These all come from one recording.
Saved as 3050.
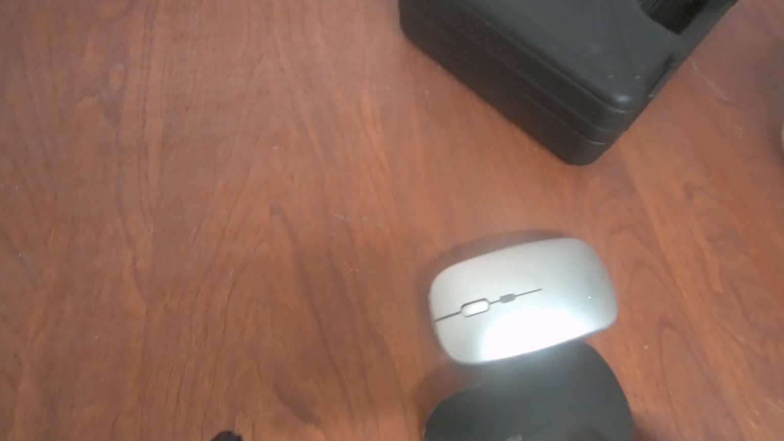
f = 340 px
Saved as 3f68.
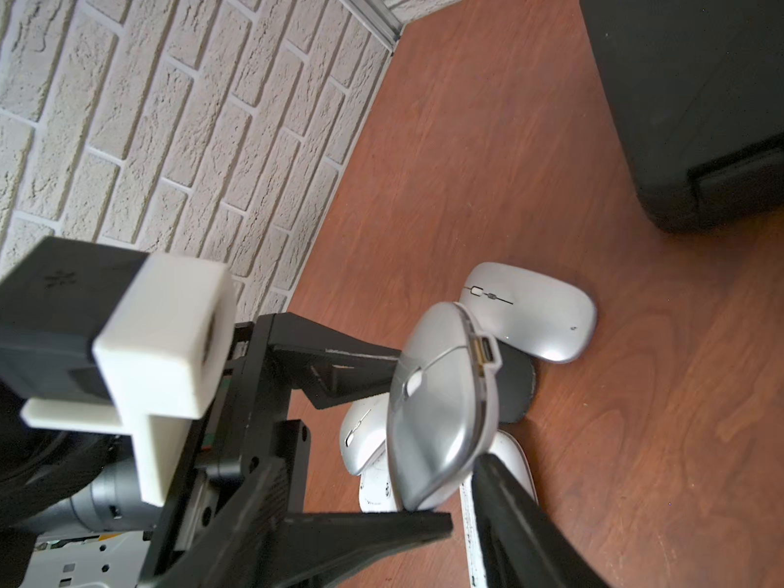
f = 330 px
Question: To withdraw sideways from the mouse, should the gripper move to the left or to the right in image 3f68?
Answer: Left.

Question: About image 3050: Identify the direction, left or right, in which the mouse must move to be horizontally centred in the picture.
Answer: Left.

